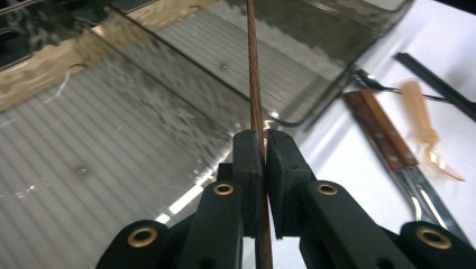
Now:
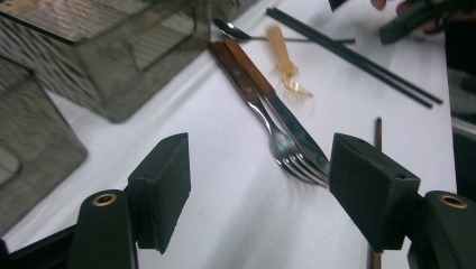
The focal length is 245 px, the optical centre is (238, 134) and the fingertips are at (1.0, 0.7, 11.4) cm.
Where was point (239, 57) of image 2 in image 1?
[380, 117]
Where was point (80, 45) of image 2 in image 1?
[295, 127]
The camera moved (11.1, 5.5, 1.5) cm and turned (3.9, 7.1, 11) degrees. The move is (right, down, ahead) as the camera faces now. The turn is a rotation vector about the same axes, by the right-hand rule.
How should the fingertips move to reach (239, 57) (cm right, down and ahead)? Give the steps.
Match in image 1: (380, 117)
Lens distortion: small
Without the rotation = (380, 117) rotated by (-3.9, -7.1, -11) degrees = (338, 112)
Shift in x = 338 - 239 = 99 px
Pixels from centre = 338 - 238 = 100 px
Depth = (focal length * move right - pixels from centre * move ahead) / shift = (245 * 11.1 - 100 * 1.5) / 99 = (2719.5 - 150) / 99 = 2569.5 / 99 = 26.0 cm
Right of the camera = (x - centre x) * depth / focal length = (239 - 238) * 26.0 / 245 = 0.1 cm
Down from the camera = (y - centre y) * depth / focal length = (57 - 134) * 26.0 / 245 = -8.2 cm
From the fingertips = (right, down, depth) - fingertips = (0.1, -8.2, 26.0) - (1.0, 0.7, 11.4) = (-0.9, -8.9, 14.6) cm
Would the fingertips close on that exact spot? no
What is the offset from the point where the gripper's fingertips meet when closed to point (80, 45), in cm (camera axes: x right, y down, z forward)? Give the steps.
Match in image 1: (295, 127)
Lens distortion: small
Without the rotation = (295, 127) rotated by (-3.9, -7.1, -11) degrees = (263, 136)
Shift in x = 263 - 80 = 183 px
Pixels from centre = 263 - 238 = 25 px
Depth = (focal length * move right - pixels from centre * move ahead) / shift = (245 * 11.1 - 25 * 1.5) / 183 = (2719.5 - 37.5) / 183 = 2682 / 183 = 14.7 cm
Right of the camera = (x - centre x) * depth / focal length = (80 - 238) * 14.7 / 245 = -9.5 cm
Down from the camera = (y - centre y) * depth / focal length = (45 - 134) * 14.7 / 245 = -5.3 cm
From the fingertips = (right, down, depth) - fingertips = (-9.5, -5.3, 14.7) - (1.0, 0.7, 11.4) = (-10.5, -6.0, 3.3) cm
Would the fingertips close on that exact spot? no
